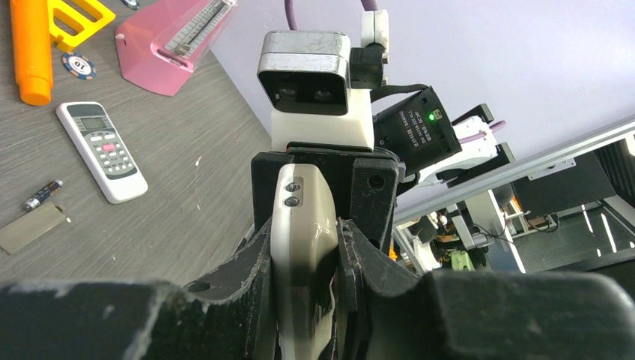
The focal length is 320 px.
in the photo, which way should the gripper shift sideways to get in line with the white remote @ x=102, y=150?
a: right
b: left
b
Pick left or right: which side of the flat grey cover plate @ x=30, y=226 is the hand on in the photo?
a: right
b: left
a
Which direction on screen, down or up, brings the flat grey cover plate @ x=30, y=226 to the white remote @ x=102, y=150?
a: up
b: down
a
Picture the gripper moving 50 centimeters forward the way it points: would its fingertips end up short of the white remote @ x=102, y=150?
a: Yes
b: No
b
